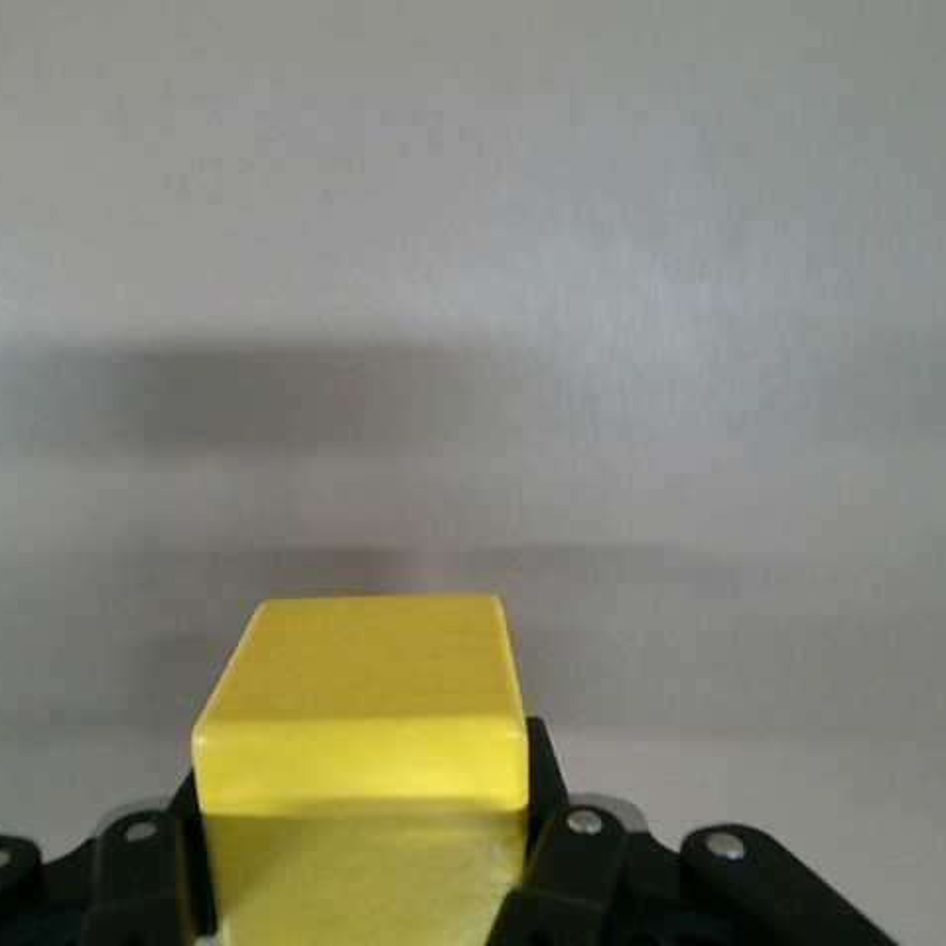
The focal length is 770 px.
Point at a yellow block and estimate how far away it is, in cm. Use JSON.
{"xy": [359, 743], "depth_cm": 11.7}
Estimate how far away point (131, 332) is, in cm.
20.4
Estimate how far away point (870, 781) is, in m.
0.223
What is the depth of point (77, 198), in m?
0.199
